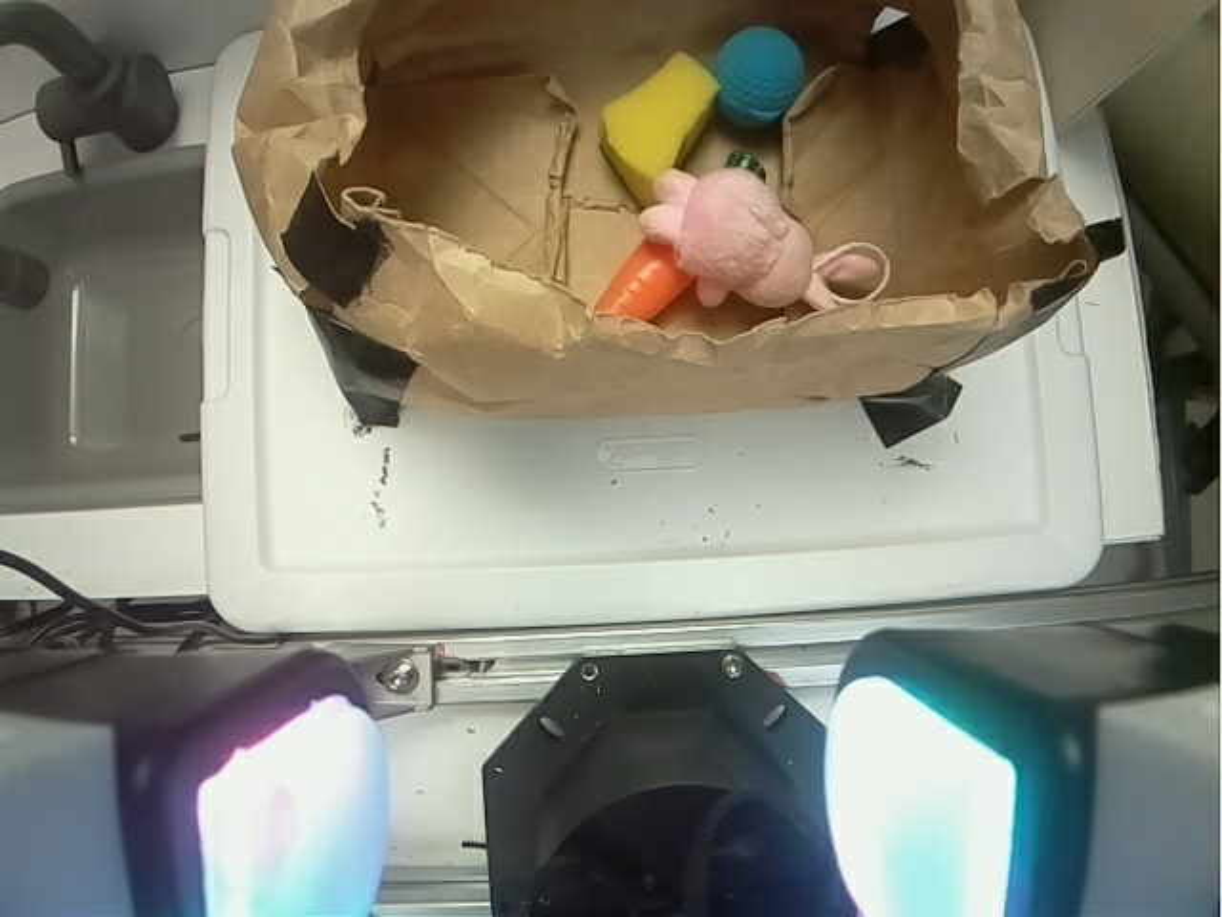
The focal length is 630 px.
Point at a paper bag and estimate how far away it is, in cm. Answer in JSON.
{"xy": [478, 344], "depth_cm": 16.5}
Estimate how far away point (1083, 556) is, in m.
0.269
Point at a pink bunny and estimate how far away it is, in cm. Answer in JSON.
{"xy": [741, 241], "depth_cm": 23.5}
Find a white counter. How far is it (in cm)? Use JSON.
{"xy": [669, 516], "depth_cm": 27.7}
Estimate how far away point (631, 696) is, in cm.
25.5
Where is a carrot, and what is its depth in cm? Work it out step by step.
Position in the image: (646, 285)
Endpoints: (621, 271), (668, 307)
Size in the image = sqrt((668 - 621)^2 + (307 - 271)^2) = 59 px
True size: about 2.5 cm
Distance from the camera = focal length * true size / size in the image = 630 * 2.5 / 59 = 26.7 cm
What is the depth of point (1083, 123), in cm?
29.0
